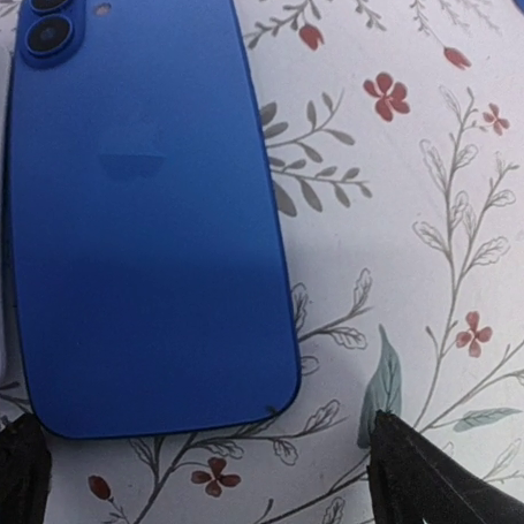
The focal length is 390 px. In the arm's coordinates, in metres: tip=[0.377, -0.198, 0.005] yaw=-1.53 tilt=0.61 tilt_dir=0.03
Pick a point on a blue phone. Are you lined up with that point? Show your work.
Blue phone: pixel (156, 305)
Spot straight below the gripper: (208, 438)
Offset right in the picture ~ -0.013 m
Offset up in the picture ~ 0.036 m
Picture right, in the arm's axes = (cos(yaw), sin(yaw)) = (cos(-1.53), sin(-1.53)) = (0.041, -0.999)
Picture up, in the arm's axes = (-sin(yaw), cos(yaw)) = (0.999, 0.041)
Move = offset right * picture right + offset up * picture up = -0.013 * (0.041, -0.999) + 0.036 * (0.999, 0.041) = (0.035, 0.014) m
Target = tip + move = (0.377, -0.198) + (0.035, 0.014) = (0.412, -0.184) m
Distance to move = sqrt(0.035**2 + 0.014**2) = 0.038 m
Lined up (within 0.02 m)? 0.038 >= 0.02, so no
